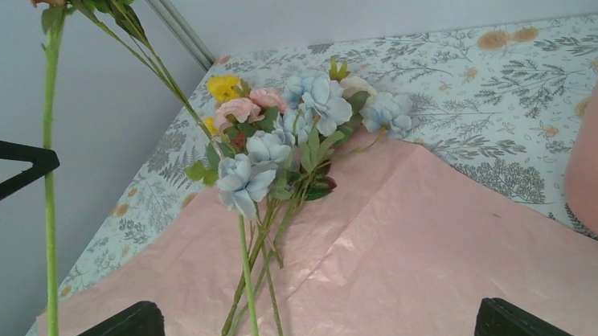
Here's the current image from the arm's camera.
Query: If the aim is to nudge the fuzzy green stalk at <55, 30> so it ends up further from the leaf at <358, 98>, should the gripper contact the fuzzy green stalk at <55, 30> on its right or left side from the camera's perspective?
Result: right
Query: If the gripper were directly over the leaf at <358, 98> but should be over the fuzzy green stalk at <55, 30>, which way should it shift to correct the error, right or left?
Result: left
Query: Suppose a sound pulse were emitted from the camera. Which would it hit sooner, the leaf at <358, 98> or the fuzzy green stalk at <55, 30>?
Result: the fuzzy green stalk
